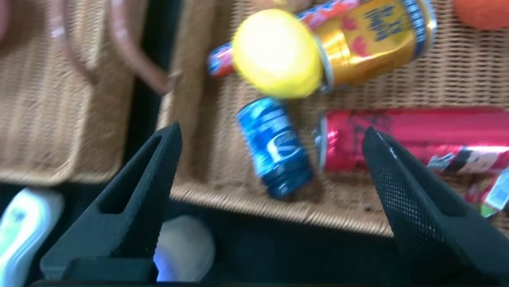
Set the gripper width for the yellow lemon @ column 276, row 56: how wide is it in cm? Round it.
=> Approximately 8 cm.
